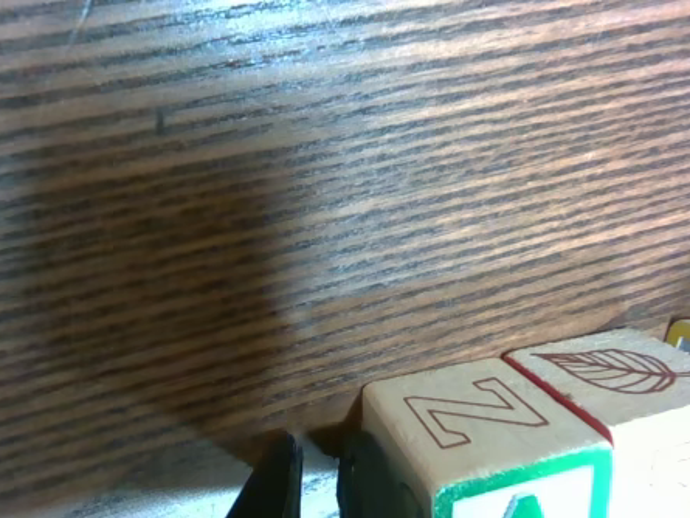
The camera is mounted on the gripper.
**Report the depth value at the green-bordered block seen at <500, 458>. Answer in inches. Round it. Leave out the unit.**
3

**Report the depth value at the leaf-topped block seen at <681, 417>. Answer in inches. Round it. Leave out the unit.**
3

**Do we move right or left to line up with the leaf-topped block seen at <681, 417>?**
right

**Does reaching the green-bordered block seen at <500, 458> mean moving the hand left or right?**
right

